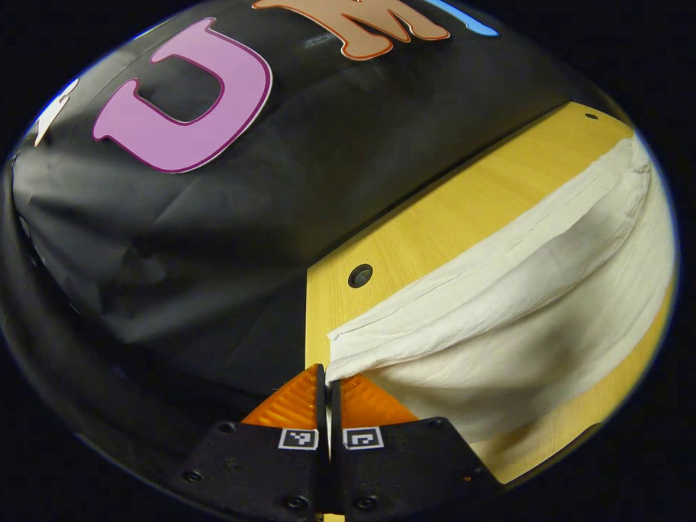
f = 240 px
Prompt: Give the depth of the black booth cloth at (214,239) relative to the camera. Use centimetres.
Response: The z-distance from the camera to the black booth cloth at (214,239) is 40.5 centimetres.

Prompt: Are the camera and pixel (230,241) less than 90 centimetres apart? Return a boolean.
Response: True

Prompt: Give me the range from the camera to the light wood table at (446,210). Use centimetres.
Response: From where the picture was taken, the light wood table at (446,210) is about 38.1 centimetres away.

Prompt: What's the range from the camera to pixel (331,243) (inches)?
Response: Measured from the camera, pixel (331,243) is 19.8 inches away.

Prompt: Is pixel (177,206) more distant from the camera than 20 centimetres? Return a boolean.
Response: True

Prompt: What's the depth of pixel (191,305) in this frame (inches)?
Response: The z-distance from the camera to pixel (191,305) is 18.1 inches.

